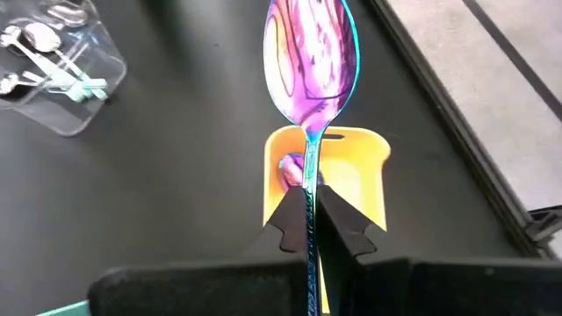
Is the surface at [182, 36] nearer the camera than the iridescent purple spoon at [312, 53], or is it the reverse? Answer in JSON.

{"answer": "iridescent purple spoon at [312, 53]"}

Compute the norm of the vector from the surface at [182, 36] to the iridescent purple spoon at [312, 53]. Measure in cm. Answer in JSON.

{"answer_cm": 45.5}

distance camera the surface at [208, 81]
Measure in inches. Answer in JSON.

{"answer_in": 17.9}

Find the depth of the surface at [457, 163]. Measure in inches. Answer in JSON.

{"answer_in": 16.5}

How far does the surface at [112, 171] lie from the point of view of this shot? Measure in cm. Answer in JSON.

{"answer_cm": 40.0}

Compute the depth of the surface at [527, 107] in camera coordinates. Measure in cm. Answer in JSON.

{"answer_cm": 145.3}

